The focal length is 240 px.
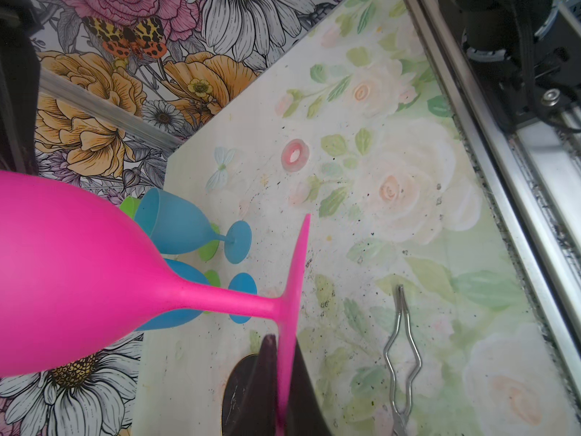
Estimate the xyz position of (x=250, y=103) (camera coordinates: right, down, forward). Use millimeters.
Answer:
(-93, -241, 540)

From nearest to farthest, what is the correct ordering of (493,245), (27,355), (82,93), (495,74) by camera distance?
(27,355) < (493,245) < (495,74) < (82,93)

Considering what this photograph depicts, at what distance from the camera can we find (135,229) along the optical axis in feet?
0.340

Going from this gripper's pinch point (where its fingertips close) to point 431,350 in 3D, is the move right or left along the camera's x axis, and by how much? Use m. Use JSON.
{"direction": "right", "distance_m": 0.137}

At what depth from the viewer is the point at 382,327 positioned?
0.270m

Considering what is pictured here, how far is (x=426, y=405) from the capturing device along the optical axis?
0.766 feet

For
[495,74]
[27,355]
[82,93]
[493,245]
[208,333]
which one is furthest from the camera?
[82,93]

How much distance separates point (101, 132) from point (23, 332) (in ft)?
2.521

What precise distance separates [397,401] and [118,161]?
0.792 m

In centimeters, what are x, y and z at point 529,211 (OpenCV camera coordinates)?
(20.7, -0.6, 22.2)

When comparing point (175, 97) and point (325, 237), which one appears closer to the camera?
point (325, 237)

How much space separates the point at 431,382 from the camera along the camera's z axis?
0.235 metres

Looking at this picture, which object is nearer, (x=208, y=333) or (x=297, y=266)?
(x=297, y=266)

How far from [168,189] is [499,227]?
72.8 centimetres

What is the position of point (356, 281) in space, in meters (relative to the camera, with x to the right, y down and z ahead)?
(0.078, 0.070, 0.299)

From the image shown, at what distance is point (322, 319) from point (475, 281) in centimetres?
16.6

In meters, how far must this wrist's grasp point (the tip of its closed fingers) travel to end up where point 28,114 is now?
0.185

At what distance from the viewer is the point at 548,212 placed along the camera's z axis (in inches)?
8.52

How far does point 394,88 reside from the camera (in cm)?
32.7

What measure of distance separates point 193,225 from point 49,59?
57.9cm

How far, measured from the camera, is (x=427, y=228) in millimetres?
265

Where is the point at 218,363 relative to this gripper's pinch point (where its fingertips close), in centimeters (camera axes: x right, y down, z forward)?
(-11.7, 17.8, 31.5)

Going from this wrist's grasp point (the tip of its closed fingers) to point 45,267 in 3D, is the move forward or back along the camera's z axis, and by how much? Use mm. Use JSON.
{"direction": "back", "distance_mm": 17}

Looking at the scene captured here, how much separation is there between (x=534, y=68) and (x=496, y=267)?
17.1 centimetres

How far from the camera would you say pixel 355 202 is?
12.71 inches

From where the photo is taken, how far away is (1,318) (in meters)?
0.075
